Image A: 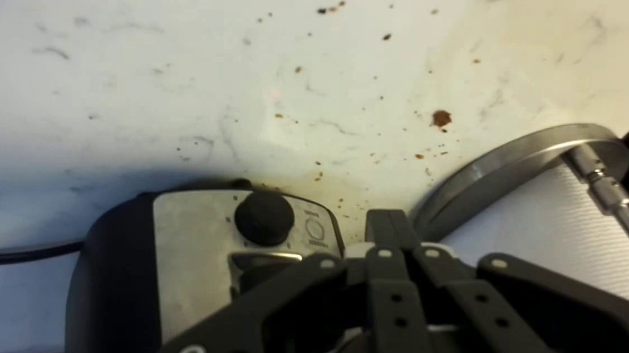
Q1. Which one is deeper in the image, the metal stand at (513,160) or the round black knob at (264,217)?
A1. the metal stand

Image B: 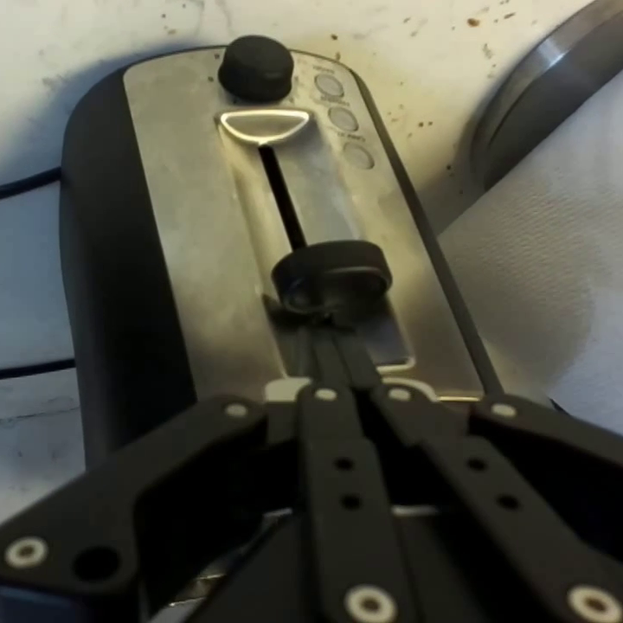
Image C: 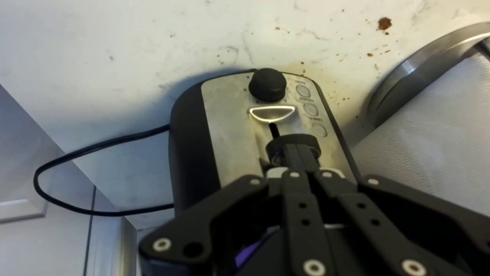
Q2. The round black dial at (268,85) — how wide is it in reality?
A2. 28 millimetres

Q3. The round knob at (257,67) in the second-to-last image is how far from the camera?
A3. 237 millimetres

